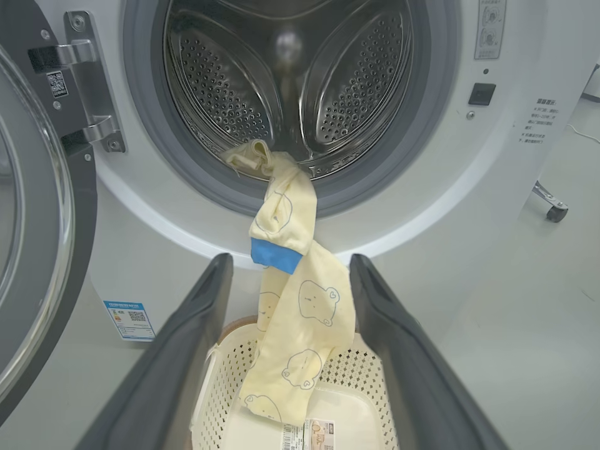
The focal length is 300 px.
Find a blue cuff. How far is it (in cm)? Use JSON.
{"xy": [269, 255], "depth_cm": 38.8}
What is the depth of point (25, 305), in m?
0.225
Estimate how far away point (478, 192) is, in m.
0.359
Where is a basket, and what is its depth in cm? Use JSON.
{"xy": [350, 395], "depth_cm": 51.6}
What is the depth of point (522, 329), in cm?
63.4
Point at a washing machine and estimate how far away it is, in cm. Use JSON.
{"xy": [75, 102], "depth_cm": 28.2}
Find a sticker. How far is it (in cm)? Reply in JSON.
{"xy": [128, 313], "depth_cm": 52.0}
